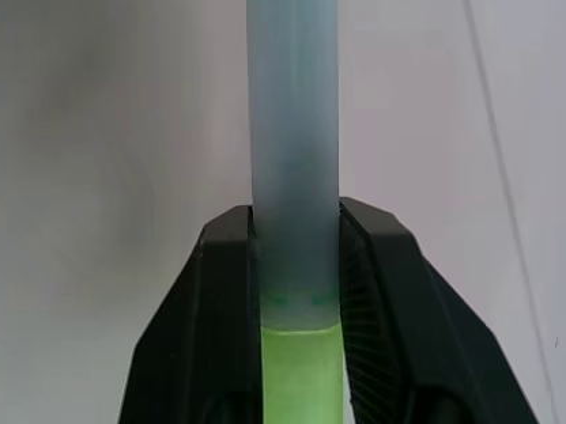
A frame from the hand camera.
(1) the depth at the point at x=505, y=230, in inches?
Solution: 8.6 in
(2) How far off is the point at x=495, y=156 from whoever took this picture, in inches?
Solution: 8.4 in
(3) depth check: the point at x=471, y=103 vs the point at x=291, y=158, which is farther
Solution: the point at x=471, y=103
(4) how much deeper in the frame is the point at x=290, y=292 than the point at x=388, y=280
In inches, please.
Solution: 0.8 in
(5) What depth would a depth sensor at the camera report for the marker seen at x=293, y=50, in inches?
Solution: 3.1 in
